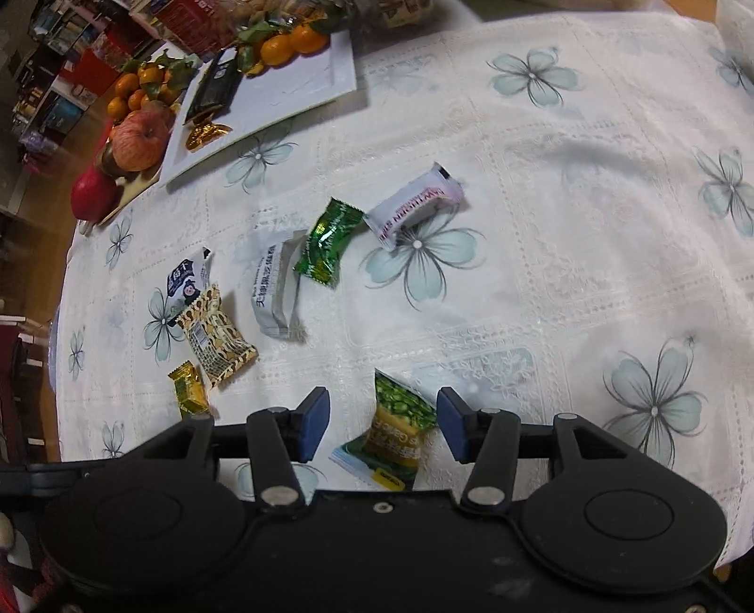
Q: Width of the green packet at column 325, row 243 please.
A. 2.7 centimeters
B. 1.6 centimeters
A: A. 2.7 centimeters
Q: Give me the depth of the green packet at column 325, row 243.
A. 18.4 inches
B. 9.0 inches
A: B. 9.0 inches
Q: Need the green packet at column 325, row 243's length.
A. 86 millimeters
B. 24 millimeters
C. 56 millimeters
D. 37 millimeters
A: C. 56 millimeters
